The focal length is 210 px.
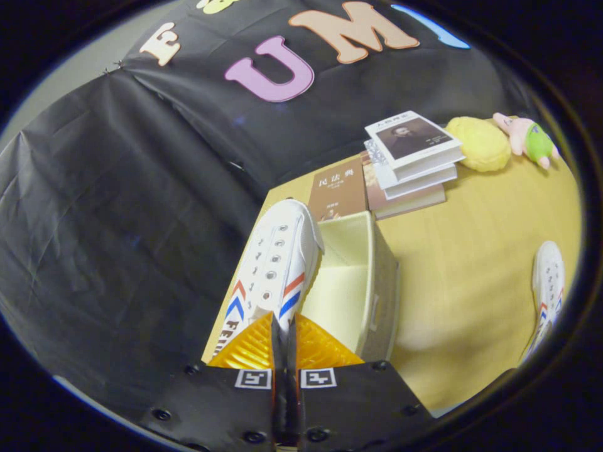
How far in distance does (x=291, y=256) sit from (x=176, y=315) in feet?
2.469

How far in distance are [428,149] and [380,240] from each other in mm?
259

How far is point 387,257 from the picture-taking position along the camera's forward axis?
0.263m

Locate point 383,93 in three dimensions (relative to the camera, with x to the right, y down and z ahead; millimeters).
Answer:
(306, -548, 547)

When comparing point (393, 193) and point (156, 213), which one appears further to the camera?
point (156, 213)

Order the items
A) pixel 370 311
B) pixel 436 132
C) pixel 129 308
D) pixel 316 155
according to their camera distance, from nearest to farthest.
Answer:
pixel 370 311 < pixel 436 132 < pixel 129 308 < pixel 316 155

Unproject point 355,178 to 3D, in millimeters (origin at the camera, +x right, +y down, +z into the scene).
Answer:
(144, -145, 525)

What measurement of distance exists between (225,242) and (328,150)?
2.126ft

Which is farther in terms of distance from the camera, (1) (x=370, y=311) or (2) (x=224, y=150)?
(2) (x=224, y=150)

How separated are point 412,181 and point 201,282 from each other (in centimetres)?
82.4

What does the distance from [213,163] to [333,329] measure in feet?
2.969

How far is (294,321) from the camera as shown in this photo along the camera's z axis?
0.407ft

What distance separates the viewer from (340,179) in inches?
22.11

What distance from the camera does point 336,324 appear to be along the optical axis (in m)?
0.331

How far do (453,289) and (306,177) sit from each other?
2.111 feet

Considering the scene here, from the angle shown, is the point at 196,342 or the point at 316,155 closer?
the point at 196,342

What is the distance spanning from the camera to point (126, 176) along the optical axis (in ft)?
1.870

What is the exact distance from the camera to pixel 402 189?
14.98 inches

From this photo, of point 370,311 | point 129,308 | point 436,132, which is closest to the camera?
point 370,311

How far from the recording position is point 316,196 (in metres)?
0.585

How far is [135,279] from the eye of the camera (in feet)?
1.780

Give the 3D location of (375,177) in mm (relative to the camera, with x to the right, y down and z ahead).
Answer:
(184, -136, 472)

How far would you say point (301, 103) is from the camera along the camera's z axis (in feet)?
2.188
